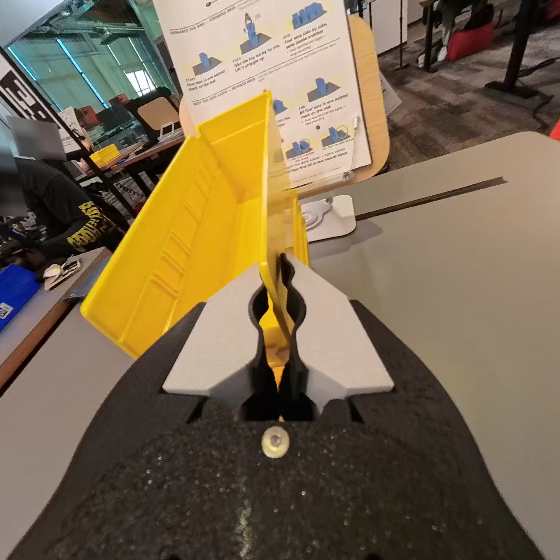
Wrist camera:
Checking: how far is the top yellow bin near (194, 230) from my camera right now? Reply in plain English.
The top yellow bin near (194, 230) lies at roughly 9.1 inches from the camera.
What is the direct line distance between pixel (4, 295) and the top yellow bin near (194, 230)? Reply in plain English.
The top yellow bin near (194, 230) lies at a distance from pixel (4, 295) of about 34.5 inches.
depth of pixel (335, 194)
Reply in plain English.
From the viewpoint of this photo, pixel (335, 194) is 24.5 inches away.
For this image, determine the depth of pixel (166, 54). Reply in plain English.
The photo places pixel (166, 54) at a depth of 59.3 inches.
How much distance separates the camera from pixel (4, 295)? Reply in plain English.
Along the camera's viewing axis, pixel (4, 295) is 27.5 inches out.
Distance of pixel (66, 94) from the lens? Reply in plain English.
The distance between the lens and pixel (66, 94) is 181.1 inches.
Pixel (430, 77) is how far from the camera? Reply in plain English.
The distance between the lens and pixel (430, 77) is 118.3 inches.
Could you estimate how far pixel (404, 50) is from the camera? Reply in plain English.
Seen from the camera, pixel (404, 50) lies at a depth of 178.0 inches.
